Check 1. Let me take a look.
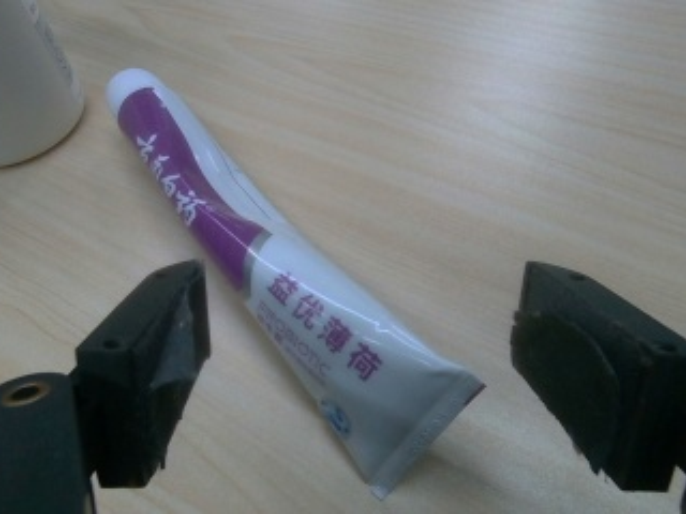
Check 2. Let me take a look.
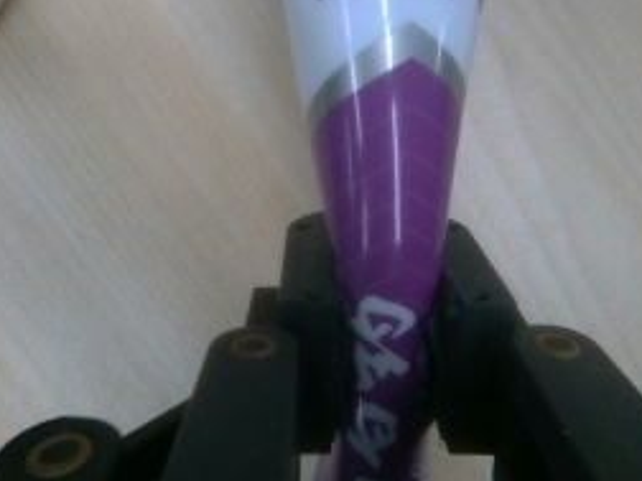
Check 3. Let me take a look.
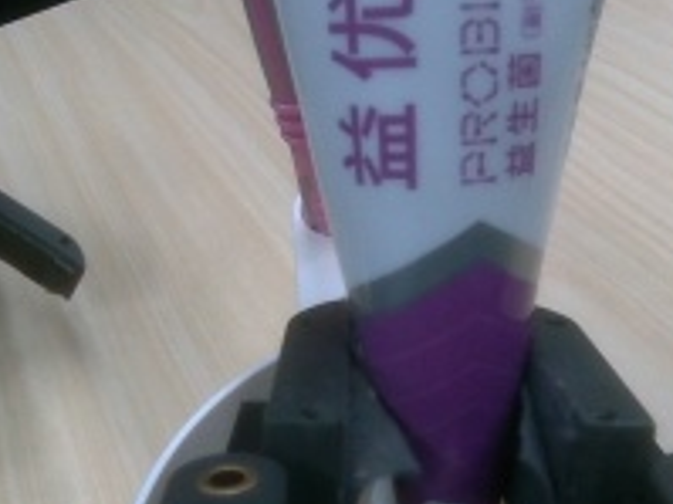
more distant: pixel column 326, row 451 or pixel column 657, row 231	pixel column 657, row 231
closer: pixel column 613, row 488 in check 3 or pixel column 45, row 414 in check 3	pixel column 613, row 488 in check 3
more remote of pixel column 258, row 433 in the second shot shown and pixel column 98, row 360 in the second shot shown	pixel column 98, row 360 in the second shot shown
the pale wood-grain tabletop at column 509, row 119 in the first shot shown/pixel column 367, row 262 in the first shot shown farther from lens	pale wood-grain tabletop at column 509, row 119 in the first shot shown
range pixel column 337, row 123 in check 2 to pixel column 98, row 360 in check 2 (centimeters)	10.2
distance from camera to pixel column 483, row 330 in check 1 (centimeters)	15.3
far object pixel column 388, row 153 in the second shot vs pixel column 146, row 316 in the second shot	pixel column 146, row 316 in the second shot
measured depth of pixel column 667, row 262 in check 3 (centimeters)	24.7
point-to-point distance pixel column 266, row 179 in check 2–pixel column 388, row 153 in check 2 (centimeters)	6.8
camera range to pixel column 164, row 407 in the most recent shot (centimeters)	24.0
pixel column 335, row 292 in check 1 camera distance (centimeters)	12.6
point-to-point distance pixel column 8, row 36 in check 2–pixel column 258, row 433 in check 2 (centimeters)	12.5
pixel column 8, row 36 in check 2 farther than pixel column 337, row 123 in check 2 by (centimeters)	5.6
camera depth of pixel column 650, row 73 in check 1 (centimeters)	22.2
